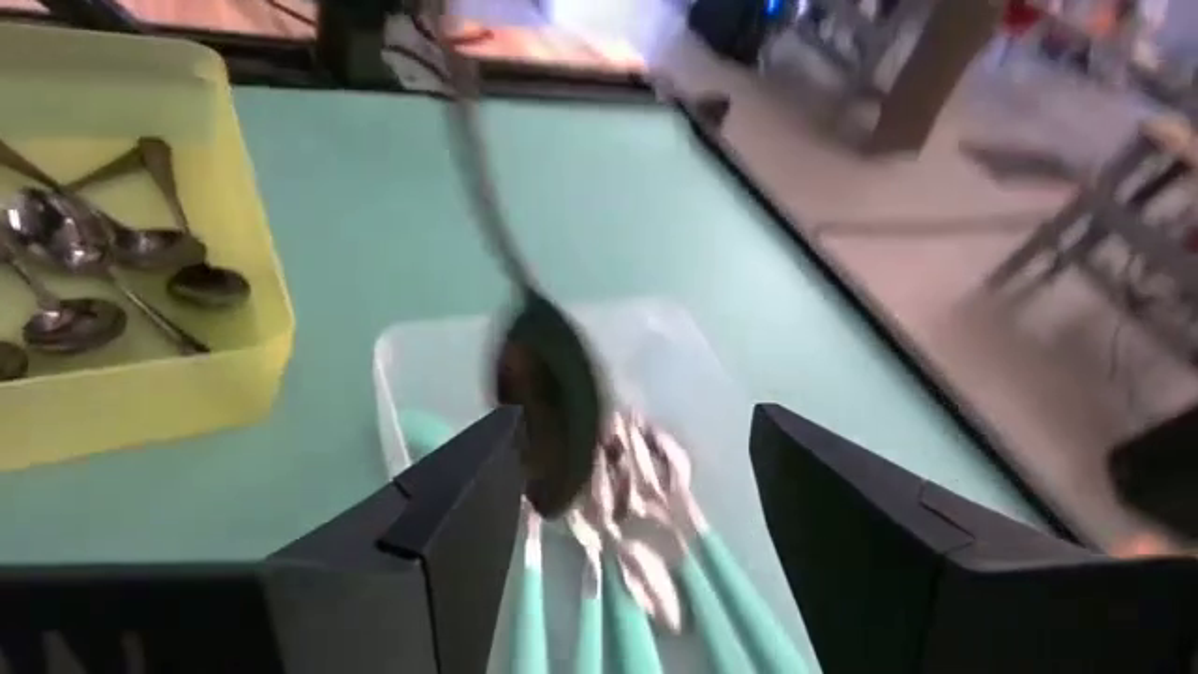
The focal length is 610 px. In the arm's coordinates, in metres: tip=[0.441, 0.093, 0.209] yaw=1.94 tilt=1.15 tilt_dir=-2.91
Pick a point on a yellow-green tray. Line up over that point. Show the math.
Yellow-green tray: at (113, 405)
Where the gripper would land: below the picture
Error right in the picture ≈ -0.171 m
Error up in the picture ≈ 0.089 m
Picture right, in the arm's axes = (cos(yaw), sin(yaw)) = (cos(1.94), sin(1.94)) = (-0.361, 0.933)
Picture up, in the arm's axes = (-sin(yaw), cos(yaw)) = (-0.933, -0.361)
Move = error right * picture right + error up * picture up = -0.171 * (-0.361, 0.933) + 0.089 * (-0.933, -0.361) = (-0.021, -0.192) m
Target = tip + move = (0.441, 0.093) + (-0.021, -0.192) = (0.420, -0.099) m
Length of the move = sqrt((-0.021)^2 + (-0.192)^2) = 0.193 m
Lined up already (within 0.02 m)? 0.193 >= 0.02, so no
